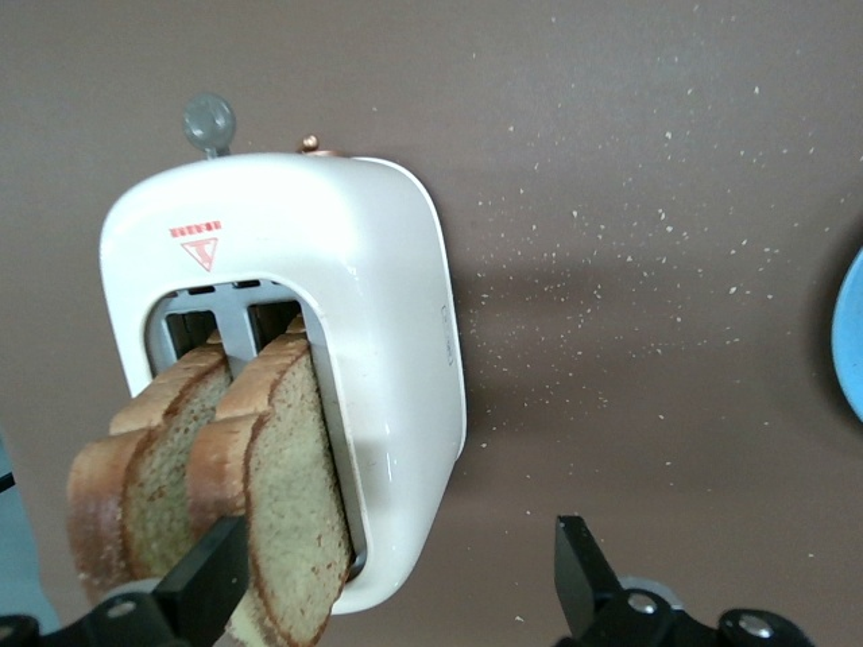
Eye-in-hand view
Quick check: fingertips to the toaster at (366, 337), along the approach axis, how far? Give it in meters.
0.057 m.
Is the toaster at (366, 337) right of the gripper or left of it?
Left.
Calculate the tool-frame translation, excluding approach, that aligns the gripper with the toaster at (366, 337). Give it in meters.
0.019 m left; 0.054 m up.
